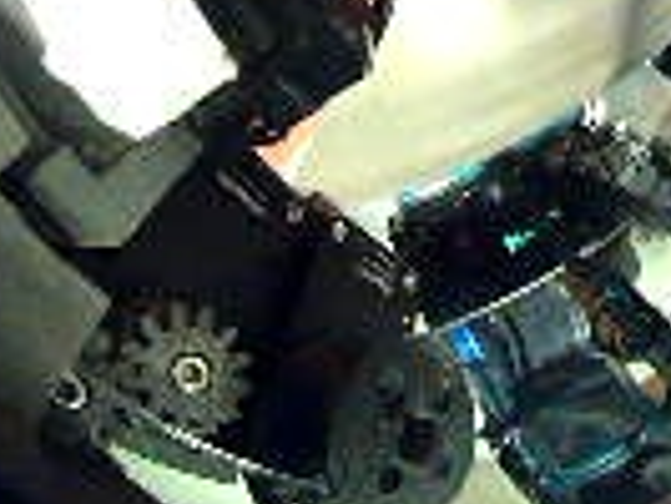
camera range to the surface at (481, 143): 35.6 cm
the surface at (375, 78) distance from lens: 25.2 cm
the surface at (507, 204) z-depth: 61.4 cm
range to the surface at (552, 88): 31.8 cm
